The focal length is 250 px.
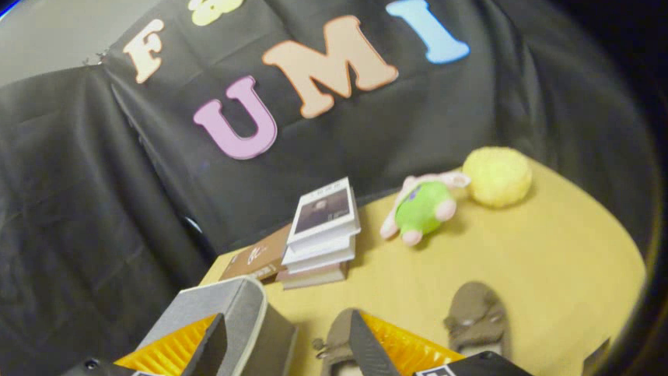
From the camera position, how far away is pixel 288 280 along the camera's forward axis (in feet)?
1.794

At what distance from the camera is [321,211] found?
2.144 ft

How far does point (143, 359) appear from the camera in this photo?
5.9 centimetres

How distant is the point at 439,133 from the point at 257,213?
787mm

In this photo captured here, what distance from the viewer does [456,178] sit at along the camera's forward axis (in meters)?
0.541

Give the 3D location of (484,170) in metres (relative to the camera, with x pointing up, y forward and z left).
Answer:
(0.057, 0.508, -0.345)

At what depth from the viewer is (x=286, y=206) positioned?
3.282 ft

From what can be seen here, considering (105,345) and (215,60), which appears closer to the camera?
(105,345)

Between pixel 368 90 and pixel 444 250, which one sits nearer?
pixel 444 250

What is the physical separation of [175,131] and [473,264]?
1120mm

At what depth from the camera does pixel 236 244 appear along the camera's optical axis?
3.463 feet

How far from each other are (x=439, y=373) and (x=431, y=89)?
87.7cm

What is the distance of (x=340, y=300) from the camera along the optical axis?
1.498ft

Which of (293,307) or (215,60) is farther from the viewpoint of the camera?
(215,60)

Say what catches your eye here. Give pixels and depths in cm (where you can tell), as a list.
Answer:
- yellow ball (495, 176): 47.7 cm
- brown book (257, 259): 64.2 cm
- yellow bench (533, 272)
- grey storage box (246, 349)
- green plush toy (425, 209): 49.0 cm

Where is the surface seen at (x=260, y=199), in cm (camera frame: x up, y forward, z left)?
(-5.1, 99.1, 29.5)

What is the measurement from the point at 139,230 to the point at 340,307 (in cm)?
83.1

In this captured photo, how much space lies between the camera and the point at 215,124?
885 millimetres
